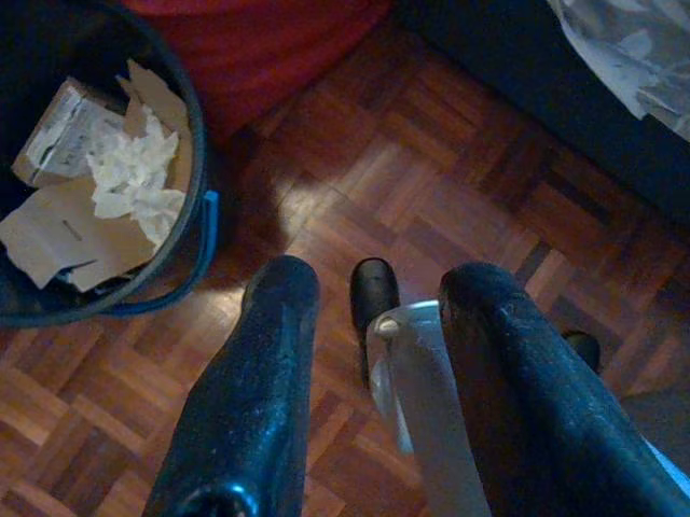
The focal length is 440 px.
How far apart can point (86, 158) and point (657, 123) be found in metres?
0.67

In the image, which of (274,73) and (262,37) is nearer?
(262,37)

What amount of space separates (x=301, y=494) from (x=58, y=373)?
0.74 meters

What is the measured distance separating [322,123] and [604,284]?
48.9cm

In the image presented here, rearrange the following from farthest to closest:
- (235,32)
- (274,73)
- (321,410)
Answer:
(321,410) → (274,73) → (235,32)

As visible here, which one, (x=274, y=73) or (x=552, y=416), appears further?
(x=274, y=73)

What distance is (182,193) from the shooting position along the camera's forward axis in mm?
494

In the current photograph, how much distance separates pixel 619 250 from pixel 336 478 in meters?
0.55

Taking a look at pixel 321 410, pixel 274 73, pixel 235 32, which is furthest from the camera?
pixel 321 410

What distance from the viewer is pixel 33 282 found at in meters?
0.46

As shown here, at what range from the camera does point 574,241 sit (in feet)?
2.11

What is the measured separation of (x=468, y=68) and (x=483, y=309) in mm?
636

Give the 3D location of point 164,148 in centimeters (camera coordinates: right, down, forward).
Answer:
(-20.5, -12.7, 49.4)

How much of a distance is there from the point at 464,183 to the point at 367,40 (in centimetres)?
26.0

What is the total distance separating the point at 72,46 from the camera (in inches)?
17.91

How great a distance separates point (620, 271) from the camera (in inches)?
25.38

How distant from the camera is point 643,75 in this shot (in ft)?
1.42

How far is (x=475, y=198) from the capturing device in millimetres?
646

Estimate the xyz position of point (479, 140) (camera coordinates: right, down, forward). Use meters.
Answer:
(0.204, -0.178, 0.647)

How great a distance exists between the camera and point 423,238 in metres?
0.65

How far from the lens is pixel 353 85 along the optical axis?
0.65 metres

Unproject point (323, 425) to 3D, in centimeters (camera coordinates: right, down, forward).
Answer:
(-2.9, 24.9, 64.3)

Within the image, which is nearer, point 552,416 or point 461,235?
point 552,416
